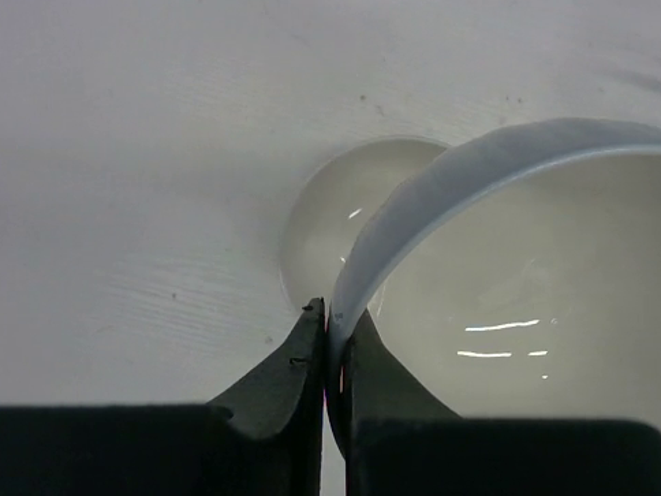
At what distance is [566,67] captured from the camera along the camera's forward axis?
12.31 inches

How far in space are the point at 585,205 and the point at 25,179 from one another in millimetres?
290

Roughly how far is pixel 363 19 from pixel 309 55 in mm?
37

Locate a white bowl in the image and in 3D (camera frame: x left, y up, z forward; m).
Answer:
(575,302), at (-0.087, -0.019, 0.182)

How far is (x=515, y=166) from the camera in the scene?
0.124m

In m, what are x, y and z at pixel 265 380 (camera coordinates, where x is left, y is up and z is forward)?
(0.012, -0.024, 0.098)

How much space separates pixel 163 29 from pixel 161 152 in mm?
67

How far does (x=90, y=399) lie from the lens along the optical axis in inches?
12.83

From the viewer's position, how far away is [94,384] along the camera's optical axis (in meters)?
0.325

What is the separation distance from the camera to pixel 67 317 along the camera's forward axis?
31.8 centimetres

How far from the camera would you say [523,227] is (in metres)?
0.176

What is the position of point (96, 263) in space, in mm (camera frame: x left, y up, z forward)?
(135, -9, 315)

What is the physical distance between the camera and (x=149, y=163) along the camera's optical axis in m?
0.309

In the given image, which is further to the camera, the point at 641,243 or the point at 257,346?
the point at 257,346

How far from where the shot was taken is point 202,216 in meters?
0.314

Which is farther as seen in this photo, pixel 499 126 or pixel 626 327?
pixel 499 126

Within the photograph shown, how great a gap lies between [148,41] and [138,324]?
0.528 ft
